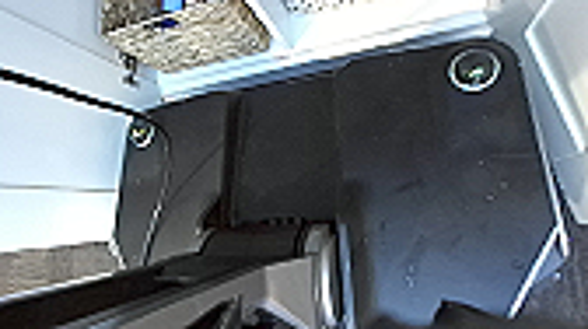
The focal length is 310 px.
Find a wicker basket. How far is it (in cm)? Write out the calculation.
Location: (204, 33)
Edge pixels: (106, 36), (267, 36)
Span in pixels = 267 - 106 = 161 px
Real span: about 32.9 cm
Distance = focal length * real span / span in pixels = 310 * 32.9 / 161 = 63.3 cm
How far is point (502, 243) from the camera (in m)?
0.332
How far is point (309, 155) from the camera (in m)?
0.472
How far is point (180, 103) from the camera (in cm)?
55.6
